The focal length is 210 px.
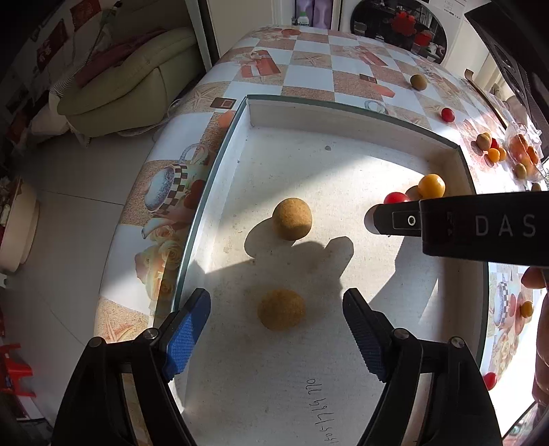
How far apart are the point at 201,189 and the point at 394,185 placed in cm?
16.1

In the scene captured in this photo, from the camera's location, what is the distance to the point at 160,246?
144 millimetres

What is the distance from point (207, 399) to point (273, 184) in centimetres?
16.8

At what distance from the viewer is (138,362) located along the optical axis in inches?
2.13

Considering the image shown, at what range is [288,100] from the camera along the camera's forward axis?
153mm

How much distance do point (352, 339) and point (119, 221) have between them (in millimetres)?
210

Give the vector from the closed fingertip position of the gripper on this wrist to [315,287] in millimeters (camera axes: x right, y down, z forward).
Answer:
(25, -1, 2)

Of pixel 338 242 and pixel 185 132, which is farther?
pixel 185 132

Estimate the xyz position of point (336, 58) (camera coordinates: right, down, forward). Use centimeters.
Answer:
(9.5, -28.1, 24.2)

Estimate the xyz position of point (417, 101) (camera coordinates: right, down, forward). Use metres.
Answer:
(0.199, -0.189, 0.206)

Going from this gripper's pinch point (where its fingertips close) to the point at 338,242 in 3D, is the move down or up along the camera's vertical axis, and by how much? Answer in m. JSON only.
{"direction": "up", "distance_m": 0.029}

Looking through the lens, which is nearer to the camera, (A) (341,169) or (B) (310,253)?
(B) (310,253)

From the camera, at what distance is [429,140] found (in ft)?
0.481

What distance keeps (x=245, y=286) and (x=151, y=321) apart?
78 millimetres

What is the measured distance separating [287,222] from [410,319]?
11.2 cm

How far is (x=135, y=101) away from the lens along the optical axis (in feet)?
2.181

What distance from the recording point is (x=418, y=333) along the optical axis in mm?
117

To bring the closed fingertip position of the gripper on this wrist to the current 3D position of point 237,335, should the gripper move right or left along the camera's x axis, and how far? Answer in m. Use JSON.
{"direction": "left", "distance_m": 0.025}

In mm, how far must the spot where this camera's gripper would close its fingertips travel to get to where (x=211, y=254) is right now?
51

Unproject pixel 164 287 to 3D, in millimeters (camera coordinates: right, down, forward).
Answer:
(-81, 39, 136)

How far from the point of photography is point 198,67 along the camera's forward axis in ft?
2.610

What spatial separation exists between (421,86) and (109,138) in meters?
1.645

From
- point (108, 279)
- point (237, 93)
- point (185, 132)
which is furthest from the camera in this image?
point (237, 93)

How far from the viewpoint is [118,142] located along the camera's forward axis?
983mm

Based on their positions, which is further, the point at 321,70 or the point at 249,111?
the point at 321,70

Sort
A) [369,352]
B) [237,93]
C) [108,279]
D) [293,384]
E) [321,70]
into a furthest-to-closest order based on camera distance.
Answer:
[321,70]
[237,93]
[108,279]
[293,384]
[369,352]

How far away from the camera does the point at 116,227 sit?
0.500 feet
